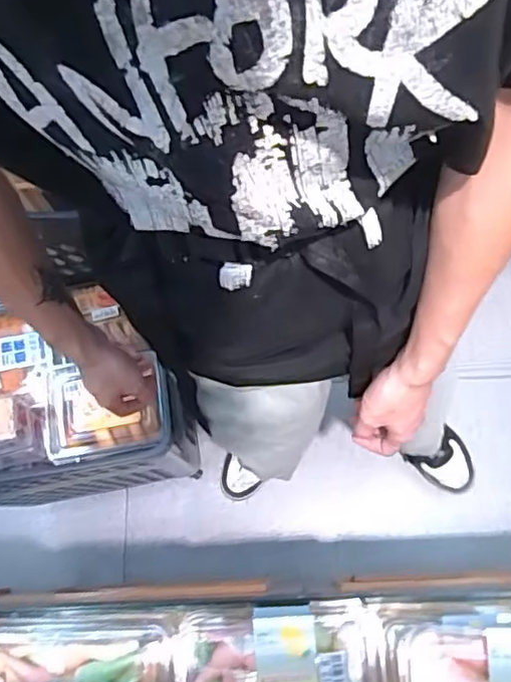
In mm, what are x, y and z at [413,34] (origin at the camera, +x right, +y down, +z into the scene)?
(56, -108, 220)

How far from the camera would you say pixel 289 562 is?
1167mm

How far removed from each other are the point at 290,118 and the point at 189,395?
0.39 meters

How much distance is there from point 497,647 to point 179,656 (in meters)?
0.31

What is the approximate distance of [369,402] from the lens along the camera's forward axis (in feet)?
1.72

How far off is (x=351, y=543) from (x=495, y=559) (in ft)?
0.92

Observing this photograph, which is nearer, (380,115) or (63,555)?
(380,115)

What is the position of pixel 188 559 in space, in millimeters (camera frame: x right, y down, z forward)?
(-131, 430, 1193)

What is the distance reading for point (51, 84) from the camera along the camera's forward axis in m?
0.24

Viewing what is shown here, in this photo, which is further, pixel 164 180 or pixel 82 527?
pixel 82 527

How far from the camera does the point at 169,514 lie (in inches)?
48.79

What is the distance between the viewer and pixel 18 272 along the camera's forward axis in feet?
1.55

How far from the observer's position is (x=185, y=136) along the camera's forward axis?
0.27 metres

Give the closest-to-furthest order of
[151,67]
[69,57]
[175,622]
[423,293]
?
[69,57]
[151,67]
[423,293]
[175,622]

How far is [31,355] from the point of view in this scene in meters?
1.03

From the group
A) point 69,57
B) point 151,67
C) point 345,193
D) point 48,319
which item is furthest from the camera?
point 48,319

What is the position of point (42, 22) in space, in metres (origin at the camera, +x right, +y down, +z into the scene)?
(-0.068, -0.102, 0.210)

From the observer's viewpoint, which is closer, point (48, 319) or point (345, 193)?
point (345, 193)

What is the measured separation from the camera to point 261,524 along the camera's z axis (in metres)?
1.22

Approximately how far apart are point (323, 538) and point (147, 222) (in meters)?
0.95

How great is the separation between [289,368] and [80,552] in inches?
32.97

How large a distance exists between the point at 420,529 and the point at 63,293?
36.09 inches

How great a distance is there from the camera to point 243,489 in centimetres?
121.1
